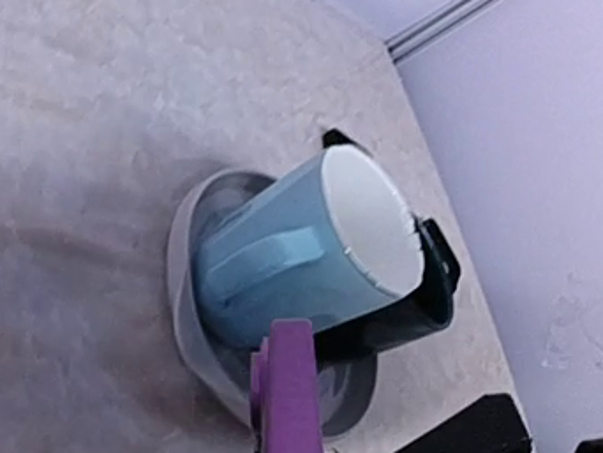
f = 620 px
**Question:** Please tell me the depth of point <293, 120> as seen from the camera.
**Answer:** Looks like 561mm.

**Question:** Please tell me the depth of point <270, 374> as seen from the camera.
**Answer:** Looks like 95mm.

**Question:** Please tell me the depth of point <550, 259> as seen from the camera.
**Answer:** Looks like 801mm.

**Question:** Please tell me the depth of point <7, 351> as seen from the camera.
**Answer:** Looks like 250mm.

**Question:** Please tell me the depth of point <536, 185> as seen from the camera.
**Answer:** Looks like 828mm.

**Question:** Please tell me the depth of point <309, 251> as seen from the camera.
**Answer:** Looks like 274mm.

